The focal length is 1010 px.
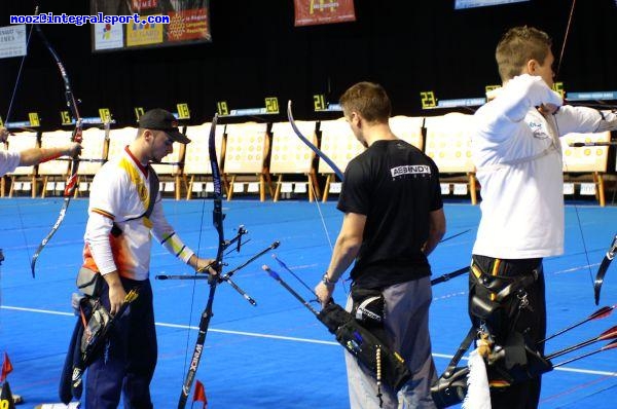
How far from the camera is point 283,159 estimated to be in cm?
1580

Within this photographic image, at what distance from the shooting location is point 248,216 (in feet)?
45.1

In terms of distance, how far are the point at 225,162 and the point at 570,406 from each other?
12.3 m

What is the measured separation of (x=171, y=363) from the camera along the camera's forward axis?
5.82 meters

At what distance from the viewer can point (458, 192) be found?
46.1 feet

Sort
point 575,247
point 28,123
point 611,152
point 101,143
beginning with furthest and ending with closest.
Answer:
point 28,123 > point 101,143 > point 611,152 > point 575,247

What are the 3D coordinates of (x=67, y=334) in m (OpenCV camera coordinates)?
(-1.60, 0.86, 6.71)

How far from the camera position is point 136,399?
4355mm

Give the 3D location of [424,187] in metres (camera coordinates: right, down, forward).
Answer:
(0.41, -0.06, 3.60)

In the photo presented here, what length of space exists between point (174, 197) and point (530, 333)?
49.5 feet

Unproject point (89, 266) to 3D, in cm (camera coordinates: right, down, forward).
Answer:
(-91, 26, 419)

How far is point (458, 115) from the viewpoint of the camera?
46.8 feet

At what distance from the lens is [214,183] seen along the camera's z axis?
458cm

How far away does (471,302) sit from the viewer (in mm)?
3400

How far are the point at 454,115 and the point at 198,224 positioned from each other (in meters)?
3.97

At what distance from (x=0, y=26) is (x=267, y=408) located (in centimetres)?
1852

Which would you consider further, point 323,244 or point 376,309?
point 323,244

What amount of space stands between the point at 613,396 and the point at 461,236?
20.6 ft

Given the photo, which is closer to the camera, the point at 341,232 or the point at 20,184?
the point at 341,232

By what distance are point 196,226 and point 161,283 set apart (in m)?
4.09

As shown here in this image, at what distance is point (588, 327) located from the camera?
624 centimetres

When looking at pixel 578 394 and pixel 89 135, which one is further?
pixel 89 135

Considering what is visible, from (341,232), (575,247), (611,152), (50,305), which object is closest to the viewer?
(341,232)
